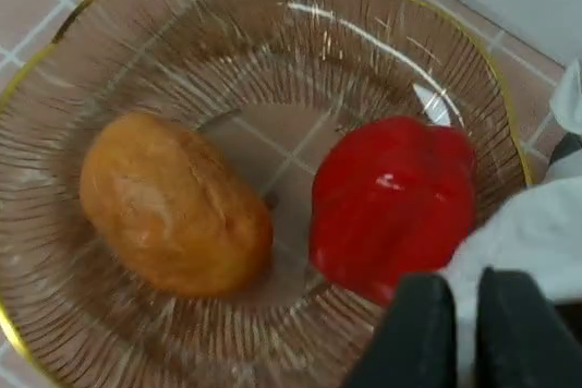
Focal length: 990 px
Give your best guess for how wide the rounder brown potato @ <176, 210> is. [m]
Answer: 0.062 m wide.
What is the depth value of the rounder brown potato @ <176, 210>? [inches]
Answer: About 16.9 in.
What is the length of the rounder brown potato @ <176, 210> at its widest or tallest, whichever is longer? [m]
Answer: 0.093 m, roughly.
